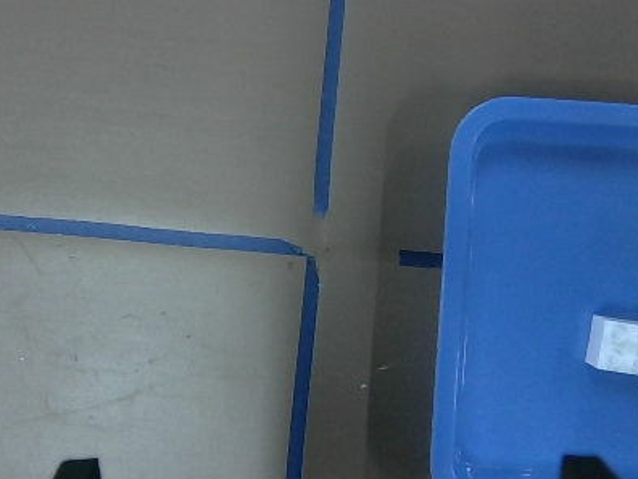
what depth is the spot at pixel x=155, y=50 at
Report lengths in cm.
48.3 cm
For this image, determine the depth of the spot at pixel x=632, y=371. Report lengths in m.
0.497 m
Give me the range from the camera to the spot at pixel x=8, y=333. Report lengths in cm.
49.1 cm
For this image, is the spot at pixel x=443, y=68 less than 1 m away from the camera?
Yes
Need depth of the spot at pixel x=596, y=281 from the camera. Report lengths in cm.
51.1 cm
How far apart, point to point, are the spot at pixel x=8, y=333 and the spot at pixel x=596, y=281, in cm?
39.3 cm
